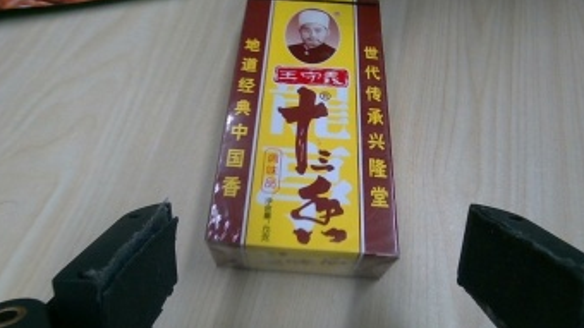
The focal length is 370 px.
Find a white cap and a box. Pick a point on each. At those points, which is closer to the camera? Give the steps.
White cap: at (311, 16), depth ≈ 15.6 cm
Box: at (304, 210), depth ≈ 11.6 cm
Compare the depths: 11.6 < 15.6
Answer: box
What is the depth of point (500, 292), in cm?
8.2
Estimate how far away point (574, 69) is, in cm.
18.1
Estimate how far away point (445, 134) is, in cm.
16.1
